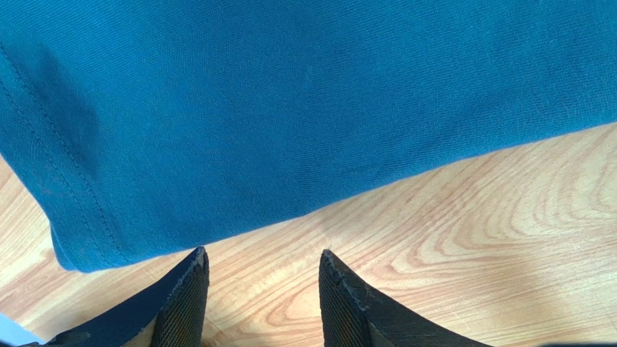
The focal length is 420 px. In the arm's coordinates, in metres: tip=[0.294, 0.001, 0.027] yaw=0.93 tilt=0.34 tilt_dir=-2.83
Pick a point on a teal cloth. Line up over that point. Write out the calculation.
Teal cloth: at (195, 100)
Going straight down, the gripper lands at: (278, 222)
Gap right in the picture ≈ -0.026 m
Gap up in the picture ≈ 0.052 m
Picture right, in the arm's axes = (cos(yaw), sin(yaw)) = (cos(0.93), sin(0.93)) = (0.598, 0.802)
Picture up, in the arm's axes = (-sin(yaw), cos(yaw)) = (-0.802, 0.598)
Move = gap right × picture right + gap up × picture up = -0.026 × (0.598, 0.802) + 0.052 × (-0.802, 0.598) = (-0.057, 0.010) m
Goal = tip + move = (0.294, 0.001) + (-0.057, 0.010) = (0.237, 0.011) m
Length of the move = √((-0.057)² + 0.010²) = 0.058 m
Lined up to begin with (within 0.02 m)? 0.058 ≥ 0.02, so no
